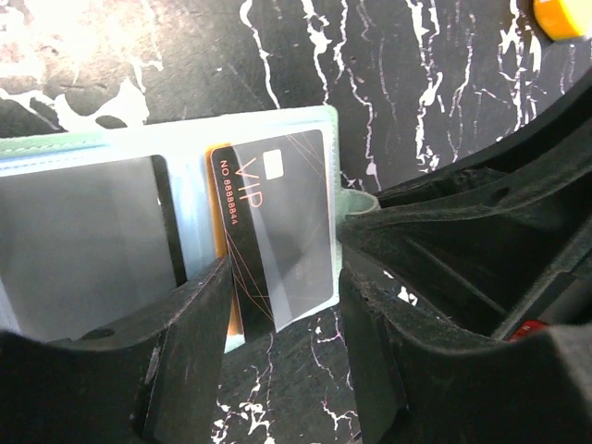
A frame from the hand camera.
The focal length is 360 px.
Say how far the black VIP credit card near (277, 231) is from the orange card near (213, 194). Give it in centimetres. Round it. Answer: 3 centimetres
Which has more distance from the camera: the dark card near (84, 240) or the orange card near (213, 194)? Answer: The orange card
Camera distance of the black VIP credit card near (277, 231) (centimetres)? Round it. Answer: 16 centimetres
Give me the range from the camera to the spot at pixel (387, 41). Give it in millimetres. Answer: 178 millimetres
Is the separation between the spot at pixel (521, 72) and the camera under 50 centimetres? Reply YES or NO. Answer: YES
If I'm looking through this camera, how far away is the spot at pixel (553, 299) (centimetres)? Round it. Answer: 12 centimetres
